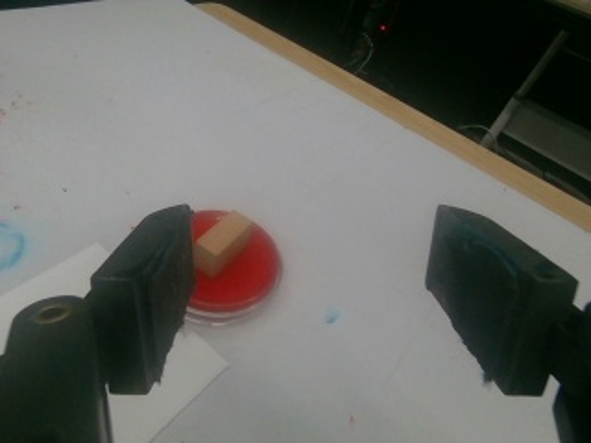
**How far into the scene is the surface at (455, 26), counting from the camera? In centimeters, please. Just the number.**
157.7

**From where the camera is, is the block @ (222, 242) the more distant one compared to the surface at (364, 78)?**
No.

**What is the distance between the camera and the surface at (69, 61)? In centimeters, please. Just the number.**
37.5

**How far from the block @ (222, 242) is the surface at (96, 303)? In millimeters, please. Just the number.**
150

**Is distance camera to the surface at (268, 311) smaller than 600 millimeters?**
Yes.

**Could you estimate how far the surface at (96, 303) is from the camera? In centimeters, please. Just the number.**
6.7

